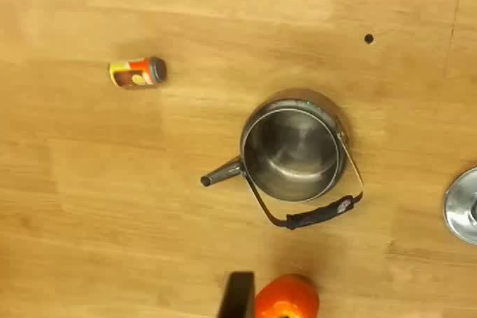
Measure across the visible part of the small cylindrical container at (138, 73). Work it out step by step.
True size ~ 6.1 cm
Edge pixels: (110, 76), (167, 70)
Size in pixels = sqrt((167 - 110)**2 + (76 - 70)**2) = 57 px
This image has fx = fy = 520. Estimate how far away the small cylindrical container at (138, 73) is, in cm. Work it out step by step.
Depth = focal length * true size / size in pixels = 520 * 6.1 / 57 = 55.6 cm
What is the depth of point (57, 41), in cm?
57.9
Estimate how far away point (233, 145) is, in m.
0.60
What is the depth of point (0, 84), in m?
0.61
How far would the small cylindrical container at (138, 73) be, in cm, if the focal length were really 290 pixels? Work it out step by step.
Depth = focal length * true size / size in pixels = 290 * 6.1 / 57 = 31.0 cm
